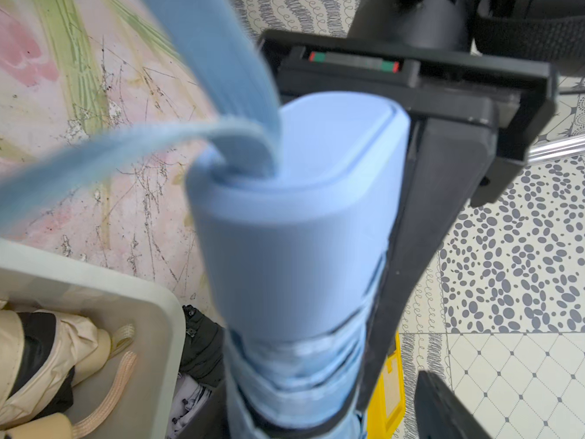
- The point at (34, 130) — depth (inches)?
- I'd say 11.5 in.
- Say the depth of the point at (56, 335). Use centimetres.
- 19.1 cm or so.
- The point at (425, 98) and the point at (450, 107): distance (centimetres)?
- My estimate is 0.7 cm.
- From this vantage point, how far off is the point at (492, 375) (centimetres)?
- It's roughly 50.4 cm from the lens.
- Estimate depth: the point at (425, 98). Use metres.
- 0.077 m, roughly.
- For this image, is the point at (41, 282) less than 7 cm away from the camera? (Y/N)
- N.
